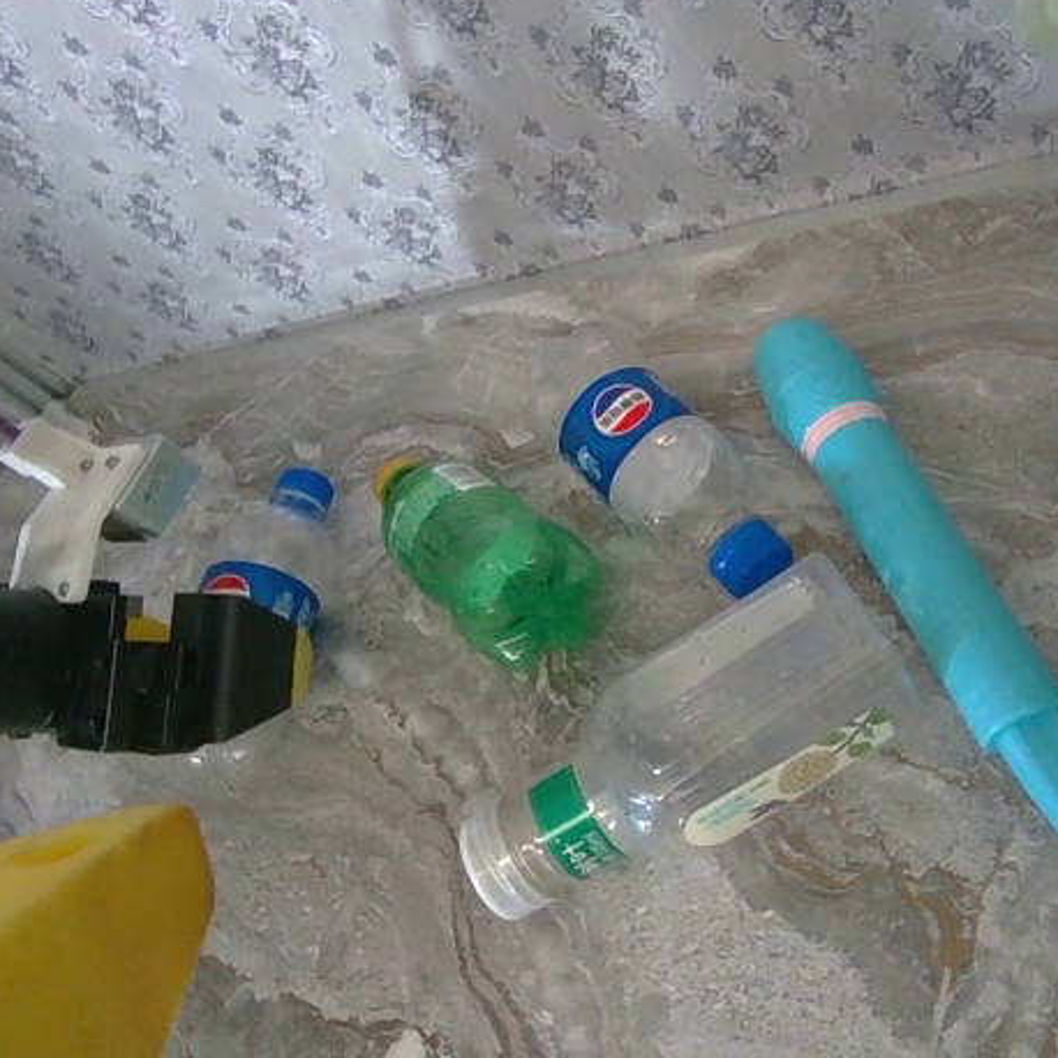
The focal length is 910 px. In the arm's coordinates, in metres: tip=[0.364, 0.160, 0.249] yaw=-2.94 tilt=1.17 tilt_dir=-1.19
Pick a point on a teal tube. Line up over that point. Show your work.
Teal tube: at (920, 560)
Where the gripper would land: below the picture
Gap right in the picture: about 0.023 m
Gap up in the picture: about 0.157 m
Picture right, in the arm's axes = (cos(yaw), sin(yaw)) = (cos(-2.94), sin(-2.94)) = (-0.980, -0.200)
Picture up, in the arm's axes = (-sin(yaw), cos(yaw)) = (0.200, -0.980)
Move = gap right * picture right + gap up * picture up = 0.023 * (-0.980, -0.200) + 0.157 * (0.200, -0.980) = (0.009, -0.158) m
Goal = tip + move = (0.364, 0.160) + (0.009, -0.158) = (0.373, 0.002) m
Length of the move = sqrt(0.009^2 + (-0.158)^2) = 0.158 m
Lined up to begin with (within 0.02 m)? 0.158 >= 0.02, so no
